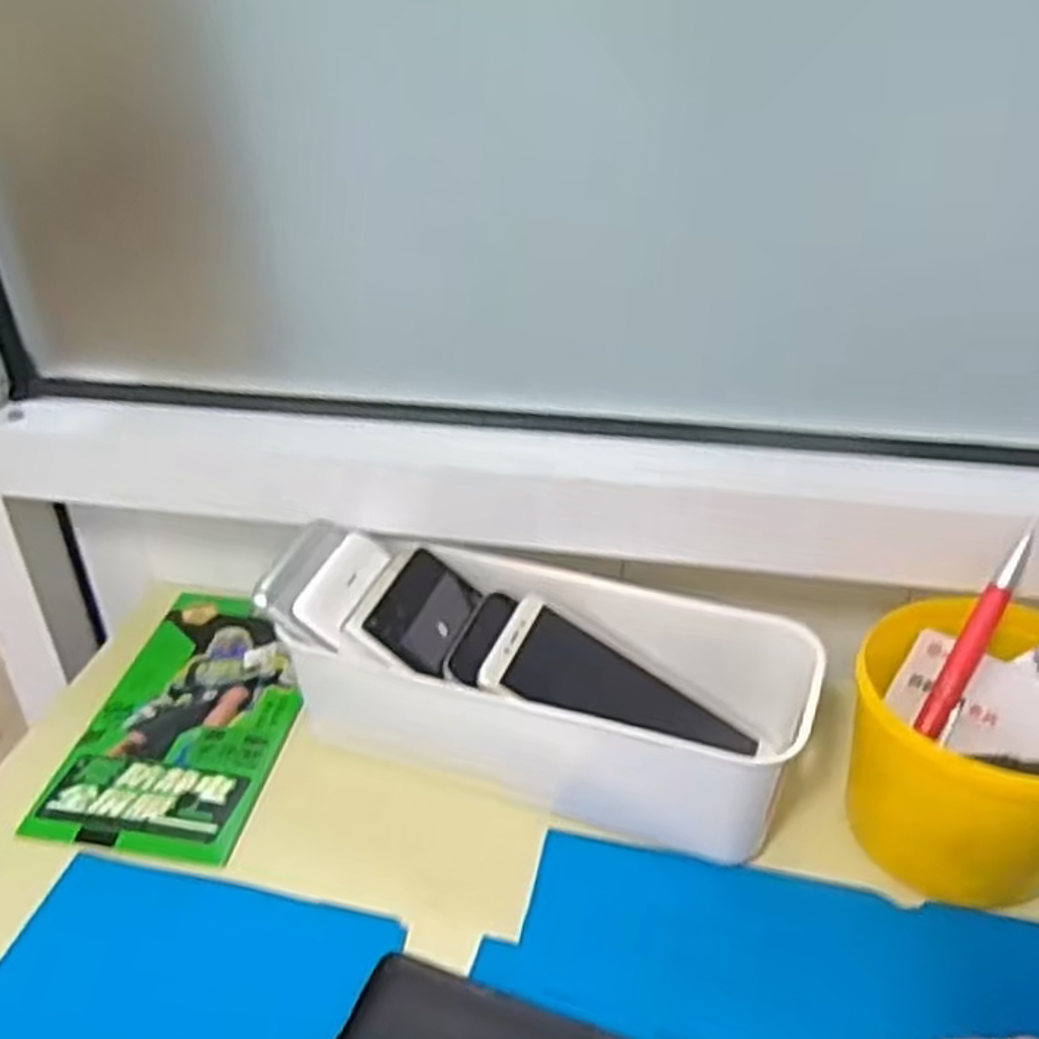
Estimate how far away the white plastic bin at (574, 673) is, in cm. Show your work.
Edges: (255, 598), (816, 723)
Physical size ≈ 28.3 cm
Size in pixels = √((816 − 255)² + (723 − 598)²) = 575 px
Focal length ≈ 1010 px
Distance from the camera = focal length × physical size ÷ size in pixels = 1010 × 28.3 ÷ 575 = 49.7 cm
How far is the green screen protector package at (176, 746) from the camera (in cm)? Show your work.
Edges: (252, 604), (87, 845)
Physical size ≈ 15.8 cm
Size in pixels = √((252 − 87)² + (845 − 604)²) = 292 px
Distance from the camera = focal length × physical size ÷ size in pixels = 1010 × 15.8 ÷ 292 = 54.7 cm
